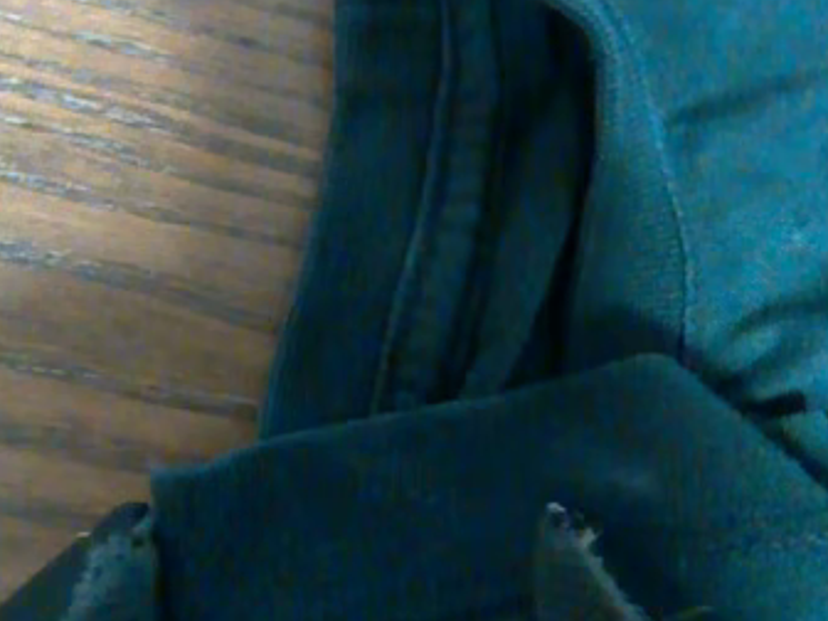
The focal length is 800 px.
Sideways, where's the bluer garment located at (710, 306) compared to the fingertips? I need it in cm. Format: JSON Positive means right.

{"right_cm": 5.0}

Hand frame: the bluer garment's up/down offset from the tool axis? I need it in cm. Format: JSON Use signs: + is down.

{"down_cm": -1.8}

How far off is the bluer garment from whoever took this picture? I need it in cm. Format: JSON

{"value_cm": 11.0}

